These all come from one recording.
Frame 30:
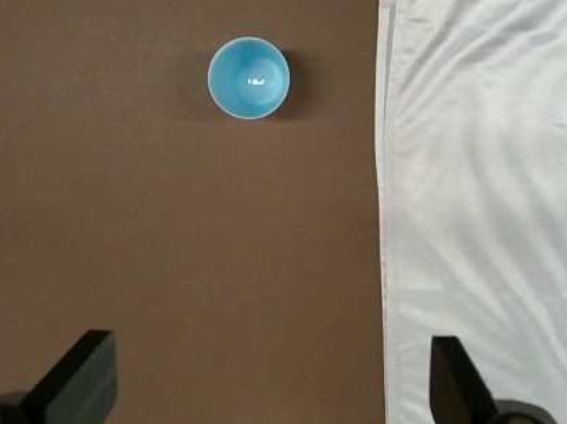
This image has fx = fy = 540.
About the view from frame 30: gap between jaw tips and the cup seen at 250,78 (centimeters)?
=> That's about 44.6 cm.
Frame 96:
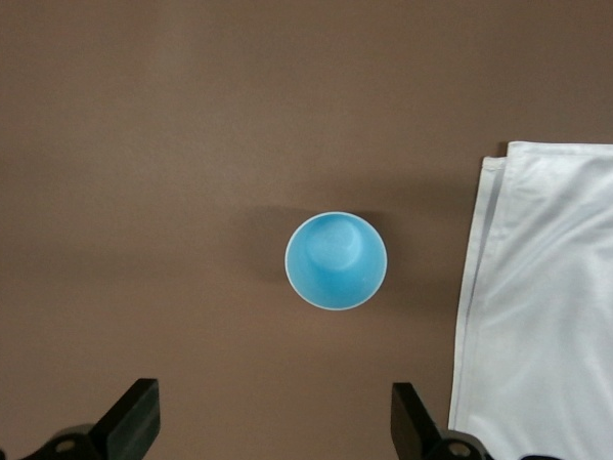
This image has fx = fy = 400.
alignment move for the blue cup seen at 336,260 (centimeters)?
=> 4.4 cm right and 3.3 cm up, roughly.
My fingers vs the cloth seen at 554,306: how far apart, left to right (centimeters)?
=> Estimate: 25.1 cm right.
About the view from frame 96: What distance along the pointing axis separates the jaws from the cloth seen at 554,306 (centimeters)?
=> About 21.1 cm, forward only.
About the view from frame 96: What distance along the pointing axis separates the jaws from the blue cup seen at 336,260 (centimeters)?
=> 22.3 cm.
